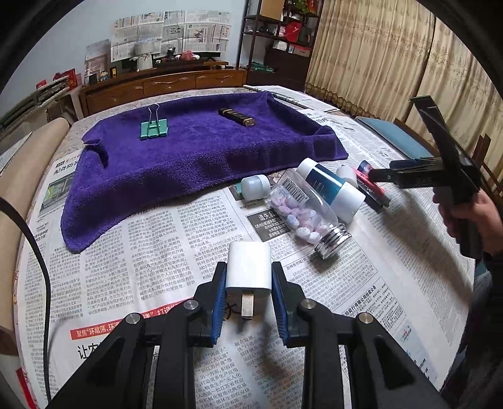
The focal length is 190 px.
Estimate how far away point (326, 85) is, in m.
2.067
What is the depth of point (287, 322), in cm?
6.8
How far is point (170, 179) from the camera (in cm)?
15.4
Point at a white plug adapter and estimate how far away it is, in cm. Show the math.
Location: (248, 278)
Edges: (226, 279), (271, 281)
Size in pixels = √((271 - 226)² + (281 - 279)²) = 45 px
Real size ≈ 2.4 cm
Depth = focal length × real size / size in pixels = 190 × 2.4 / 45 = 10.1 cm
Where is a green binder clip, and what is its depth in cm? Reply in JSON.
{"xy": [156, 128], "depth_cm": 24.1}
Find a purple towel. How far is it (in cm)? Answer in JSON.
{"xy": [124, 175], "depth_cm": 13.8}
